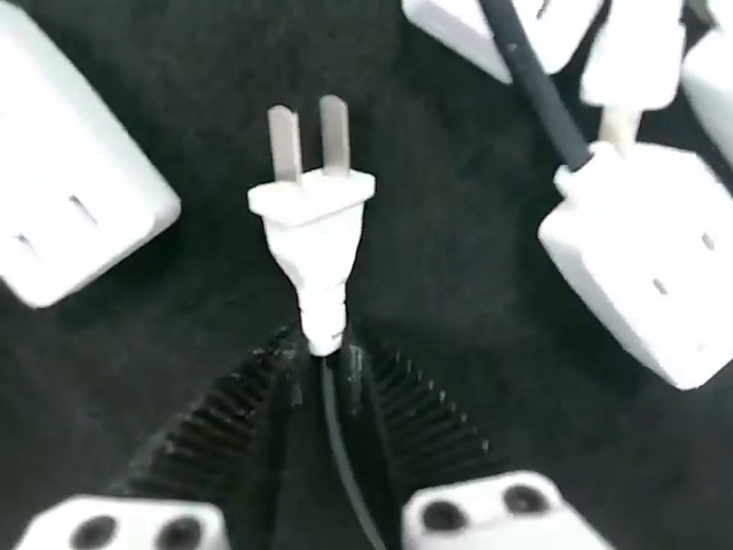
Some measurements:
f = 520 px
A straight line from the surface at (322, 480) to the white two-prong plug at pixel (312, 219) would be 0.07 metres long.
From the viewpoint of this photo, the surface at (283, 199) is 0.10 metres away.
Comparing the surface at (711, 378) and the surface at (361, 78), the more distant object is the surface at (711, 378).
Between the surface at (322, 480) and the surface at (406, 414), the lens is nearest to the surface at (406, 414).
From where the picture was taken, the white two-prong plug at pixel (312, 219) is about 0.10 metres away.
Ranking the surface at (288, 280) and the surface at (467, 458) by depth, the farther comes out as the surface at (288, 280).
